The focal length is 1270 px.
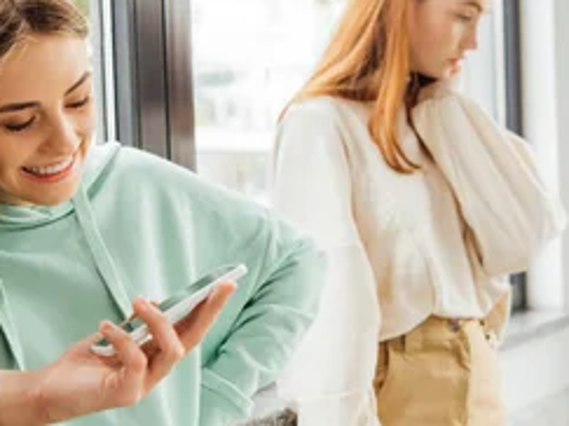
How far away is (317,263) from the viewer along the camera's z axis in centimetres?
149

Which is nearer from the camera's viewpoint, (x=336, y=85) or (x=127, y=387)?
(x=127, y=387)

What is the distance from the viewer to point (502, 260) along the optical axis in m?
2.04

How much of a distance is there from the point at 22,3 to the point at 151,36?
78 cm

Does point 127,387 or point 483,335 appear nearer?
point 127,387

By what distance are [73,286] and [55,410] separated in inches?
8.1

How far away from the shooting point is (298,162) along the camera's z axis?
6.28ft

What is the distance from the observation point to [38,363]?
4.04 feet

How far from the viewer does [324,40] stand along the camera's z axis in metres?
2.60

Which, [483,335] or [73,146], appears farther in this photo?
[483,335]

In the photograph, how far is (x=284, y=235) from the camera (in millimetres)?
1454

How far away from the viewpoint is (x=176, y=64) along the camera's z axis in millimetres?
2026

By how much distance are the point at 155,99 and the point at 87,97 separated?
2.37 feet

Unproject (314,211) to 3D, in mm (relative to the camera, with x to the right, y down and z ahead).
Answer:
(45, -2, 1891)

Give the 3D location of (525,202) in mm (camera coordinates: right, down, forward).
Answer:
(390, -17, 2052)

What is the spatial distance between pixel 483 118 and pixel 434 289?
0.30 meters

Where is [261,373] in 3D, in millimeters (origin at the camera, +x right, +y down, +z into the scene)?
(-26, 180, 1417)

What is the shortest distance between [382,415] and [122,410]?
74cm

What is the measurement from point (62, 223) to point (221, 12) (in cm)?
101

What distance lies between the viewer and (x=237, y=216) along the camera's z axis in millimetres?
1423

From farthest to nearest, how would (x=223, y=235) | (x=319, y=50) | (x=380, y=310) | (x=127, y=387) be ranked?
(x=319, y=50), (x=380, y=310), (x=223, y=235), (x=127, y=387)

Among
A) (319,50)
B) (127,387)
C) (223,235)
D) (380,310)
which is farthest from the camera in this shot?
(319,50)

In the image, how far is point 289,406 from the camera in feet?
6.46
